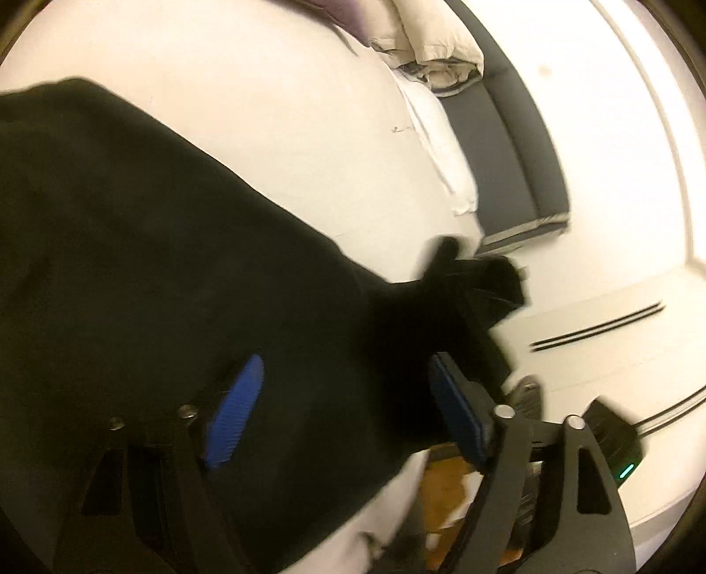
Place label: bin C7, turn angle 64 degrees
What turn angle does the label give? The label gives a turn angle of 64 degrees.
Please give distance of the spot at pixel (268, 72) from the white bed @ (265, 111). 73 mm.
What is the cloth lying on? It is lying on a bed with a pale cover.
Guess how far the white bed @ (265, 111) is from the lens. 203 mm.
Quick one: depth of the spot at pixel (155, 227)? 103 mm.
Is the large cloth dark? Yes, the large cloth is dark.
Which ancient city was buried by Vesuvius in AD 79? Pompeii was buried by the eruption of Vesuvius in AD 79.
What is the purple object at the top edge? Pillow
